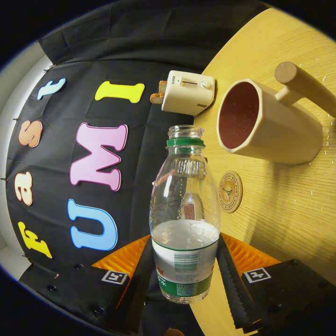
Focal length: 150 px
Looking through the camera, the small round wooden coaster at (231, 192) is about 30.7cm away.
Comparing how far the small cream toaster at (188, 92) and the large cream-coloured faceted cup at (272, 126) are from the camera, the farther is the small cream toaster.
